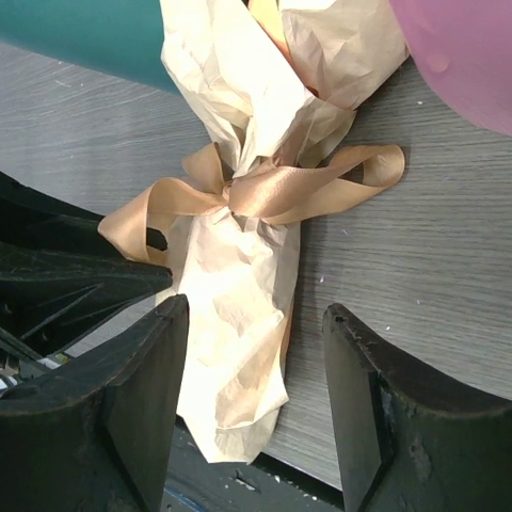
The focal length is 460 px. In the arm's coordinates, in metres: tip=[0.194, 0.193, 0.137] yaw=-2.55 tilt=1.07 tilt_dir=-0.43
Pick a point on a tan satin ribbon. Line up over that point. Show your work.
Tan satin ribbon: pixel (284, 194)
Spot straight below the gripper: (421, 284)
Gap right in the picture ~ -0.028 m
Gap up in the picture ~ 0.042 m
Picture right, in the arm's axes = (cos(yaw), sin(yaw)) = (cos(-2.55), sin(-2.55)) = (-0.830, -0.558)
Picture up, in the arm's axes = (-sin(yaw), cos(yaw)) = (0.558, -0.830)
Move = gap right * picture right + gap up * picture up = -0.028 * (-0.830, -0.558) + 0.042 * (0.558, -0.830) = (0.047, -0.019) m
Target = tip + move = (0.194, 0.193) + (0.047, -0.019) = (0.241, 0.174) m
Distance to move = sqrt(0.047**2 + (-0.019)**2) = 0.051 m
Lined up already (within 0.02 m)? 0.051 >= 0.02, so no
